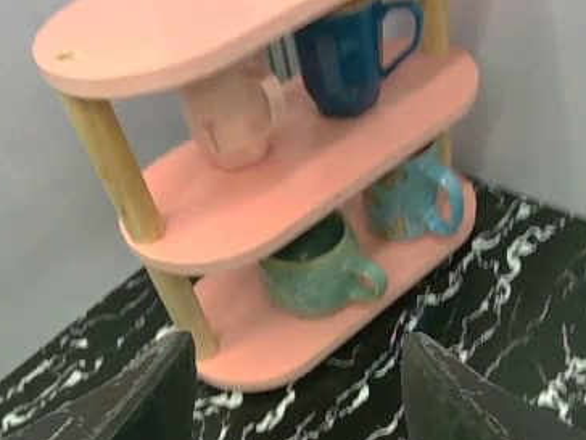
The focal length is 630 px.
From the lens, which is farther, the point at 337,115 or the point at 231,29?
the point at 337,115

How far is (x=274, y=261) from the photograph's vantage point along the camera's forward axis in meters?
0.60

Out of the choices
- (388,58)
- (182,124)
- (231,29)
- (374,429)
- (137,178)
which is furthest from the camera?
(182,124)

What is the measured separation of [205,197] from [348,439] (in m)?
0.26

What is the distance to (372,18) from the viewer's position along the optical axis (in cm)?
54.5

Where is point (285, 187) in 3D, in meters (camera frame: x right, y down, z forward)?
(-0.006, -0.027, 0.550)

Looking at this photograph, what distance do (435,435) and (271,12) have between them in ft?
1.18

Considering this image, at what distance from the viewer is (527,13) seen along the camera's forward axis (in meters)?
0.63

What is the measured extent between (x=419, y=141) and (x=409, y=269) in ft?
0.53

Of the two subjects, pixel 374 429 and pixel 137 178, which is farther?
pixel 374 429

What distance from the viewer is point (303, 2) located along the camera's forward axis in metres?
0.43

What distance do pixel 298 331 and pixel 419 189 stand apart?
0.19 meters

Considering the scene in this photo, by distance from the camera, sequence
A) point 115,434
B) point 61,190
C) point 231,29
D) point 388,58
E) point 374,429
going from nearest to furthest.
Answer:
point 115,434 < point 231,29 < point 374,429 < point 388,58 < point 61,190

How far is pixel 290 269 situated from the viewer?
23.48 inches

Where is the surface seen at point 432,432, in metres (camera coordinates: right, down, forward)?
(0.025, 0.039, 0.112)

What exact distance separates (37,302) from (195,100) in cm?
38.0

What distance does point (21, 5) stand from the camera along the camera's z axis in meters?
0.63

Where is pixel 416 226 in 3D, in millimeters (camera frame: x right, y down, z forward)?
(135, 8, 689)

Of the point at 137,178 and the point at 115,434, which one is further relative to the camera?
the point at 137,178

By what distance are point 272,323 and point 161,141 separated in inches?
11.70

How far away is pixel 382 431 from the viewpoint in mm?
571

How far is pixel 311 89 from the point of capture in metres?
0.59

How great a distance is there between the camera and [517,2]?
0.63 meters
